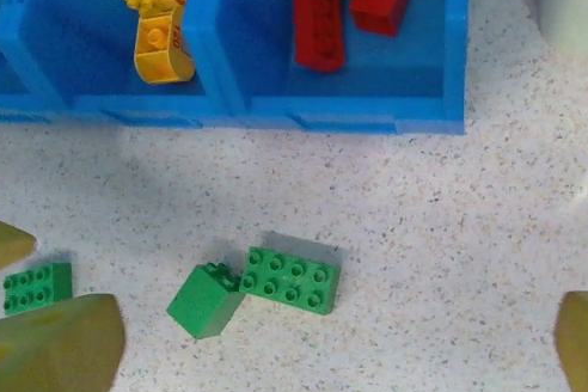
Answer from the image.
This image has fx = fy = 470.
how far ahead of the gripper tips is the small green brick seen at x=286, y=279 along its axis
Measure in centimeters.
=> 17.3 centimeters
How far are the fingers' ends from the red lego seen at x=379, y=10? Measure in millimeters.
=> 273 millimeters
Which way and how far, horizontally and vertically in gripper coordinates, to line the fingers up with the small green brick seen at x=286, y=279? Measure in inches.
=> 1.3 inches left, 5.8 inches down
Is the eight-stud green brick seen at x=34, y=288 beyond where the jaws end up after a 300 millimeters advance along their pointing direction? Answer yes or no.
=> no
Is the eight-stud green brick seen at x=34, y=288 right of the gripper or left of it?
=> left
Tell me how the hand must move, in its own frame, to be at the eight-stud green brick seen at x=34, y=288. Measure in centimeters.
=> 23.9 centimeters left, 19.4 centimeters down, 21.0 centimeters forward
